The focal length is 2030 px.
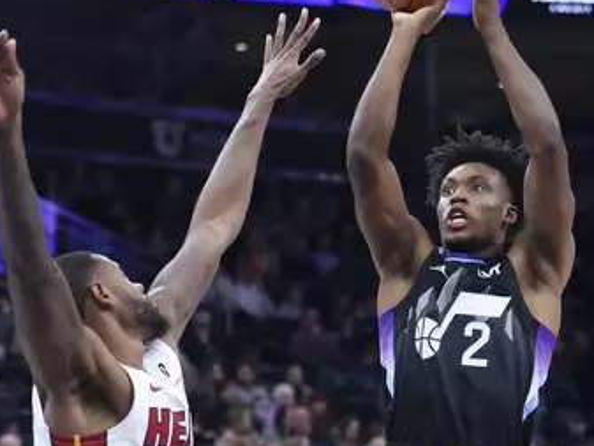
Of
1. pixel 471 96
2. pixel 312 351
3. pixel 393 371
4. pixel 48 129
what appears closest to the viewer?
pixel 393 371

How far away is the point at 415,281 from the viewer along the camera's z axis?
247 inches

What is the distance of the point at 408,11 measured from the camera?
6584mm

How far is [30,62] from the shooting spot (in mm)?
24639

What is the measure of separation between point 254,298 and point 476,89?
356 inches

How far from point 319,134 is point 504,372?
58.1ft

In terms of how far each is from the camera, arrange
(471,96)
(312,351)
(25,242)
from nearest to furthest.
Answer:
1. (25,242)
2. (312,351)
3. (471,96)

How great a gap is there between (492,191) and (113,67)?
18754 millimetres

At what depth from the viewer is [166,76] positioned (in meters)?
24.4

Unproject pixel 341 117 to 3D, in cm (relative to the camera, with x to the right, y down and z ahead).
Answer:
(53, -127, 2428)

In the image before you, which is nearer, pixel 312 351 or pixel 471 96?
pixel 312 351

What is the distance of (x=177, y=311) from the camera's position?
612 cm

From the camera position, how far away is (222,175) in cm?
658

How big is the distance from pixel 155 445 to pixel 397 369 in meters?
0.98

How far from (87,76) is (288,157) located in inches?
112

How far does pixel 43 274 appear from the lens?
4.99m

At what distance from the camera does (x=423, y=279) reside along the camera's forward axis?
622 cm

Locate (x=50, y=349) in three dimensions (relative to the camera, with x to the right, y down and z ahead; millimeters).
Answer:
(-616, 317, 5090)

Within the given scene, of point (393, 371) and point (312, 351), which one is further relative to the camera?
point (312, 351)

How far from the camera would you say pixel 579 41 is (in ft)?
83.9

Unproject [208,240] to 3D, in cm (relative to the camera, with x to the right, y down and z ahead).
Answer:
(-28, 6, 642)

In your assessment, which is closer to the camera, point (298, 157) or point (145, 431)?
point (145, 431)

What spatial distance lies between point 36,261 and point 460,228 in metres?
1.66
